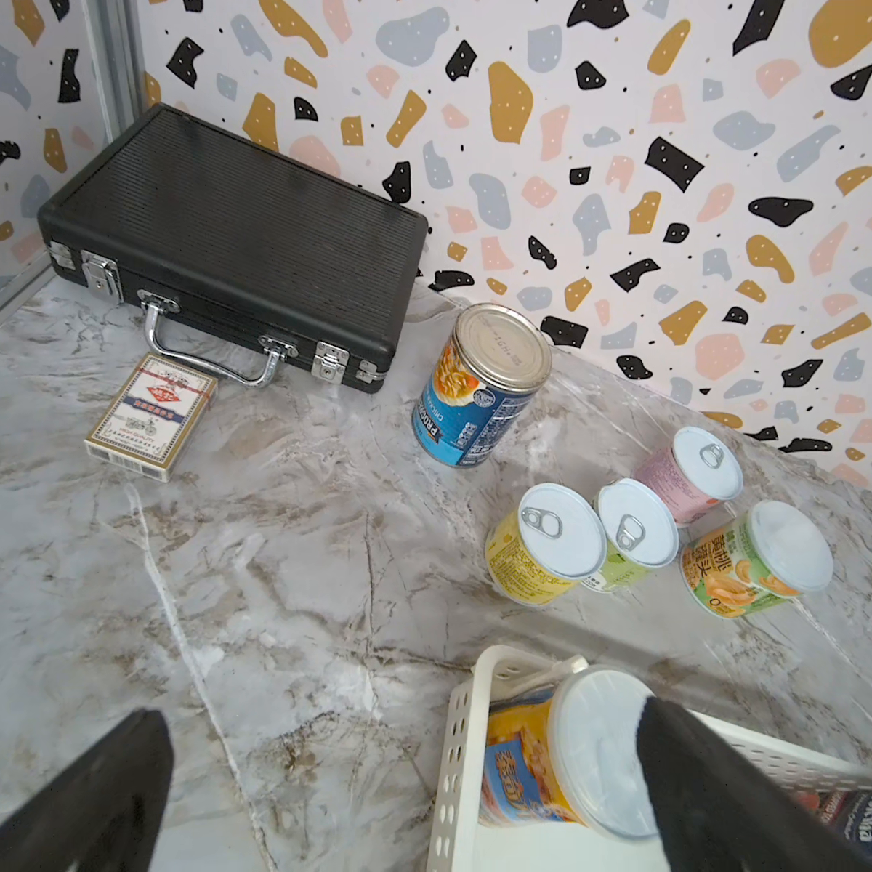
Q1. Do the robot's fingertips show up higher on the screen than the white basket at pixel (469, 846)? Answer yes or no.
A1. yes

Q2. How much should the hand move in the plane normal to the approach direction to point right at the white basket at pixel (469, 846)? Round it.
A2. right: 3 cm / down: 18 cm

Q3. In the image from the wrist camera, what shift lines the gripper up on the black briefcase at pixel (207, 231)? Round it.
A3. left: 17 cm / up: 6 cm

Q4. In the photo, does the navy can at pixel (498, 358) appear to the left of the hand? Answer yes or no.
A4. no

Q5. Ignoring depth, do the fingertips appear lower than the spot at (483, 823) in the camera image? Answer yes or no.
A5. no

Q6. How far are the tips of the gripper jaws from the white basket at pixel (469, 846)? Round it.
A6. 19 cm

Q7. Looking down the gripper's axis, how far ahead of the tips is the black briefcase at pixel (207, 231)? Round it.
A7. 39 cm

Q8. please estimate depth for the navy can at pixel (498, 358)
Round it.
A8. 38 cm

